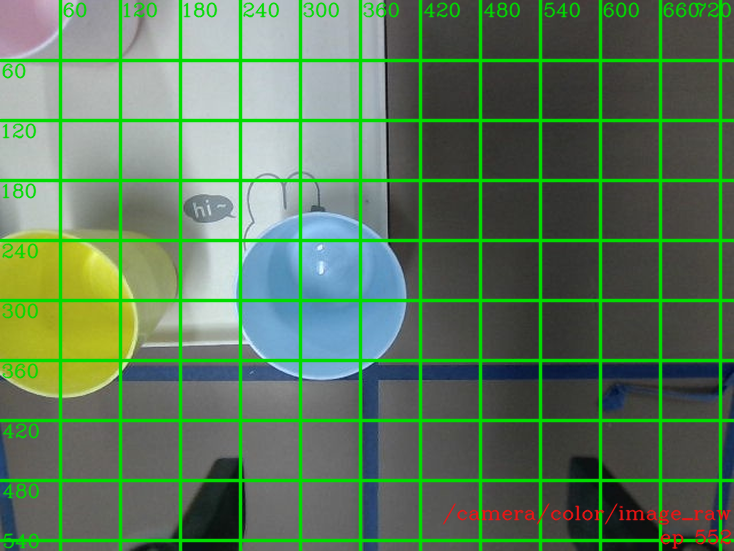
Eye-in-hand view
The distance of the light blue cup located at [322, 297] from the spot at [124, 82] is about 15 centimeters.
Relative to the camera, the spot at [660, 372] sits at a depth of 32 centimeters.
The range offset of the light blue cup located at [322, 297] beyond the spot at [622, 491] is 17 centimeters.
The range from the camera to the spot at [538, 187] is 30 centimeters.
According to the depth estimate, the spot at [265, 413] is 32 centimeters from the camera.
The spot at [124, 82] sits 28 centimeters from the camera.
